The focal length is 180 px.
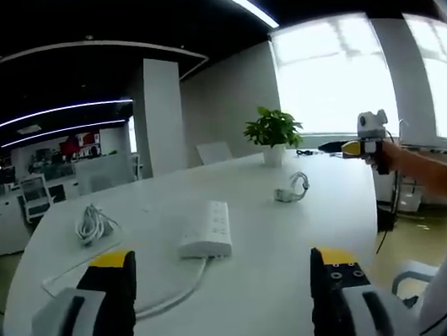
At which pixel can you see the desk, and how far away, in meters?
(278, 244), 0.297 meters

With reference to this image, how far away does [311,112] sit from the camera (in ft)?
7.685

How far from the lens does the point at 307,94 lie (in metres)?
2.308

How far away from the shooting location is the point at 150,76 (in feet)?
9.533

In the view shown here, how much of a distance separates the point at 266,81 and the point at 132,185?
2.689 m

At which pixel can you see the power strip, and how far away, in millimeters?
(207, 229), 324 millimeters

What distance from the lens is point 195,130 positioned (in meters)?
4.337

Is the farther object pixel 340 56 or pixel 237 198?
pixel 340 56

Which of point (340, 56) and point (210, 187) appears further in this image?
point (340, 56)

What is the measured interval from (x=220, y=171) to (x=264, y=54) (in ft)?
8.559

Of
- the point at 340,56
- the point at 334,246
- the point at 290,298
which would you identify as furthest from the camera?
the point at 340,56

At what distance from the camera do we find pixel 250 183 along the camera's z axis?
749mm

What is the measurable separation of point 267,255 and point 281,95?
9.228 feet

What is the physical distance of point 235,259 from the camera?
0.271 m

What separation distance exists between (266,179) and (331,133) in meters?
1.977

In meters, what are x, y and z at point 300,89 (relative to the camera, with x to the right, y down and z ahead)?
(1.183, -1.206, 2.366)

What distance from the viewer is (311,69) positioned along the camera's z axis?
2138 millimetres

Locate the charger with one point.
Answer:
(294, 187)

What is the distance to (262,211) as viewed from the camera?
45.3 centimetres

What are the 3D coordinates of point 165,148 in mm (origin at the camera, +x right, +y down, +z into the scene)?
(-1123, -366, 3293)
